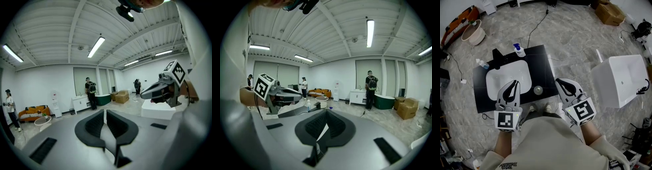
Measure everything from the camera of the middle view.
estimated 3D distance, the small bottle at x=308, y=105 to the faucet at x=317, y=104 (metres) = 0.21
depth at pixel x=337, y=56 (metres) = 3.11
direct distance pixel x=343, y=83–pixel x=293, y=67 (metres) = 4.34
